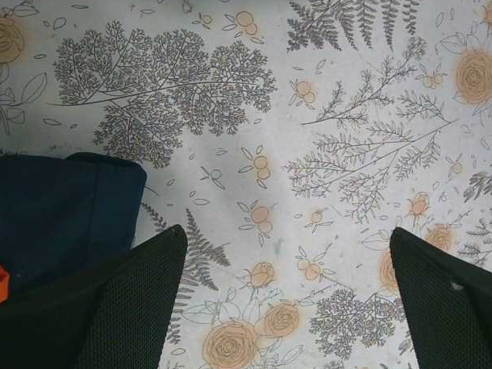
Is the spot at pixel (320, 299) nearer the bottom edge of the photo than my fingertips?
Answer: yes
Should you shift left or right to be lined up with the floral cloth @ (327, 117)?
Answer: right
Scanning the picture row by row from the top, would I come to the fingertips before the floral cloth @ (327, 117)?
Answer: no
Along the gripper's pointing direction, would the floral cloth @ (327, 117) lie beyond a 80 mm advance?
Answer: yes
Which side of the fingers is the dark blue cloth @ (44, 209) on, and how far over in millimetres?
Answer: left 132 mm
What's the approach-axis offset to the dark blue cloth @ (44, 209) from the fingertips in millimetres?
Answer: 28 mm
